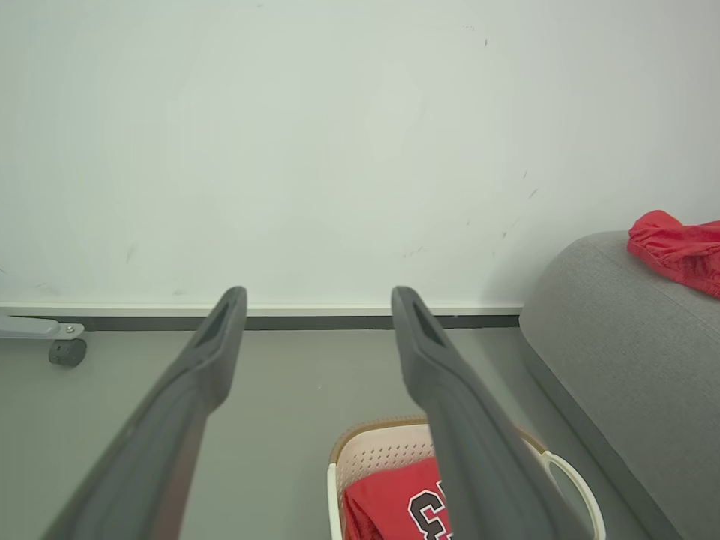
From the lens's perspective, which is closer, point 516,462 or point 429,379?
point 516,462

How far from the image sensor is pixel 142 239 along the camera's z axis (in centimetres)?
62.8

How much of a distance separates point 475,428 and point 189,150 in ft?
2.078

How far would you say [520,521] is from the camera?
0.055m

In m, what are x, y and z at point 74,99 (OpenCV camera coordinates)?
(-0.434, -0.264, 0.502)

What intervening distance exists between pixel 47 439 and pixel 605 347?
2.875 feet

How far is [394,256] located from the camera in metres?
0.760

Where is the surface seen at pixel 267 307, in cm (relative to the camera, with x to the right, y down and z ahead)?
(-19.5, 7.9, 75.1)

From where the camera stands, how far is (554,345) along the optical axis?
661 mm

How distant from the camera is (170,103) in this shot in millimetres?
538

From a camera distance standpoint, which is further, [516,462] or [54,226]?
[54,226]

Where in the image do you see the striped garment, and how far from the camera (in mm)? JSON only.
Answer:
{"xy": [713, 251], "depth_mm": 500}

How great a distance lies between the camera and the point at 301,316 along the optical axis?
772 millimetres

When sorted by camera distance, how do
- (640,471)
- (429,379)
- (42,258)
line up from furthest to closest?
(42,258) > (640,471) > (429,379)

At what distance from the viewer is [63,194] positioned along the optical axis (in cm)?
55.9

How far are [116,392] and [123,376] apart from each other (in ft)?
0.124

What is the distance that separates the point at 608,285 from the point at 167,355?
784 millimetres

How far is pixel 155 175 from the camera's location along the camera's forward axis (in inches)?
22.87
